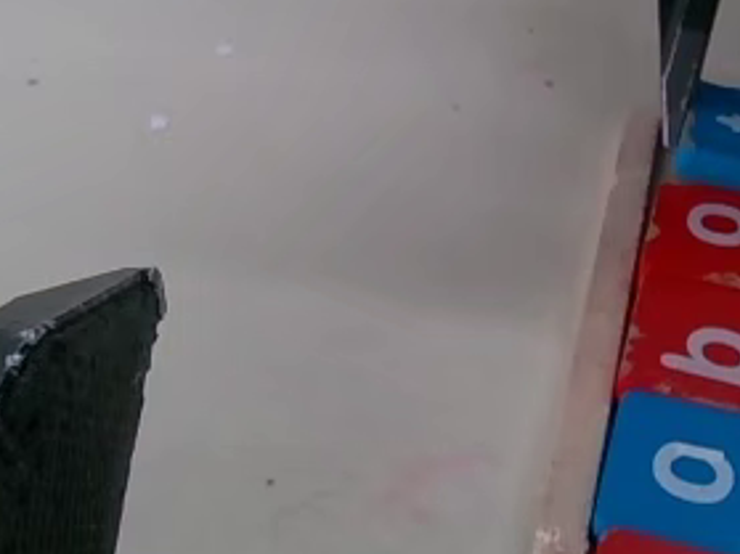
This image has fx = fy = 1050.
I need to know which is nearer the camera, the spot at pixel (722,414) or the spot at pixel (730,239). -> spot at pixel (722,414)
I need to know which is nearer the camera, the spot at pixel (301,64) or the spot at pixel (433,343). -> spot at pixel (433,343)
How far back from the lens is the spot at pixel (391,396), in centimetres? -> 21.2
